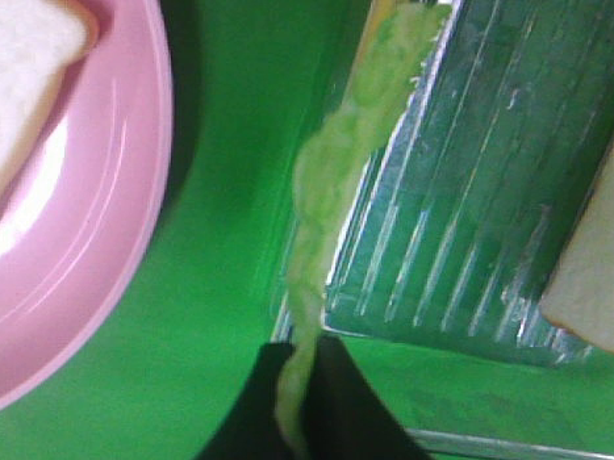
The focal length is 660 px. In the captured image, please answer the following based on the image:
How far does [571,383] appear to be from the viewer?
0.815 feet

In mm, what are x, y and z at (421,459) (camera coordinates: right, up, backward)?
(14, -27, -80)

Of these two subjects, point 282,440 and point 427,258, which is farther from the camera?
point 427,258

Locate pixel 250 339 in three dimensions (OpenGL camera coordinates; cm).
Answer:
(-1.9, -3.8, -22.5)

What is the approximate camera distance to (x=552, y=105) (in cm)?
21.3

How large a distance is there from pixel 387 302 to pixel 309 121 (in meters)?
0.071

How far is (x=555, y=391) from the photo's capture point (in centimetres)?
24.1

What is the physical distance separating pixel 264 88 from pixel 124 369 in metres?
0.105

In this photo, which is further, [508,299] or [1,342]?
[508,299]

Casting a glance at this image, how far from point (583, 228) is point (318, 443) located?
15.8 cm

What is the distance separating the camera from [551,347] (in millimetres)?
248

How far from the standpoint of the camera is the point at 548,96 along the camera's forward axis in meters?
0.212

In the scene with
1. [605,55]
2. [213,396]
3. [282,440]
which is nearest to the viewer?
[282,440]

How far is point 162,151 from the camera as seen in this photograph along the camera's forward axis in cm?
16.6

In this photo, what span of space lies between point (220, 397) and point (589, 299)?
5.03 inches

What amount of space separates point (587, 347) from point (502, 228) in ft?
0.207

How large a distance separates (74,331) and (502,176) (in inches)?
5.62

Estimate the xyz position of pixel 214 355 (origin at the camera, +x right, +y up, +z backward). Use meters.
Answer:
(-0.032, -0.043, -0.225)

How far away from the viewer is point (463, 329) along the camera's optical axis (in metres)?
0.239

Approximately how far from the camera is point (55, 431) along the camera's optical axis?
0.225 meters

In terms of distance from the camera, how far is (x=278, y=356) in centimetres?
10.9

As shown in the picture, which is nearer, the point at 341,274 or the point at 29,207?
the point at 29,207

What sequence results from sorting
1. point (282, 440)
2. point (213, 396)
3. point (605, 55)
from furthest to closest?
point (213, 396) > point (605, 55) > point (282, 440)
